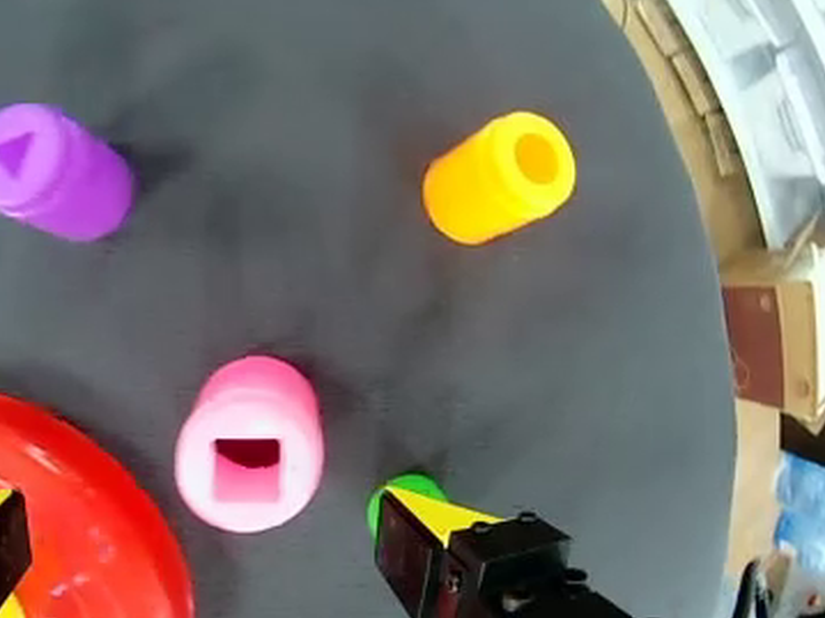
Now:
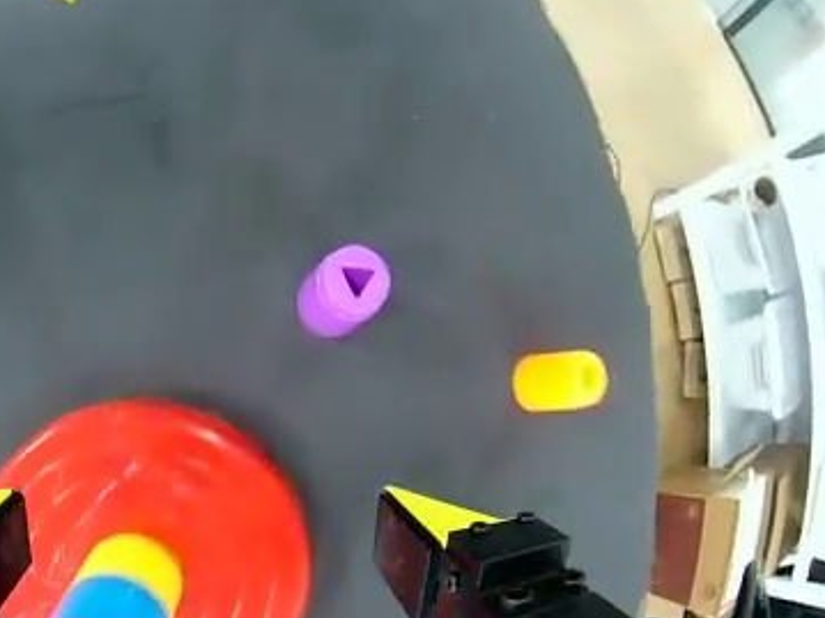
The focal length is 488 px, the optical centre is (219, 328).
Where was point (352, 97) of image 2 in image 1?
out of view
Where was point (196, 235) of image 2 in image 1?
out of view
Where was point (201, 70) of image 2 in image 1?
out of view
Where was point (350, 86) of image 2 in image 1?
out of view
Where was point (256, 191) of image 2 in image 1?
out of view
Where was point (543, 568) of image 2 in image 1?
on the gripper
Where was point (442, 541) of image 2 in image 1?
on the gripper
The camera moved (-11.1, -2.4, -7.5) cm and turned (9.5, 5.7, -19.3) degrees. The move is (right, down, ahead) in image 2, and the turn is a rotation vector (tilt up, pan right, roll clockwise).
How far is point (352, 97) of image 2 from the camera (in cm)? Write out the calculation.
In image 1: out of view, so can't triangulate
Depth ≈ 25.6 cm
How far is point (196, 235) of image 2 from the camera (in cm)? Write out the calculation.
In image 1: out of view, so can't triangulate
Depth ≈ 24.8 cm
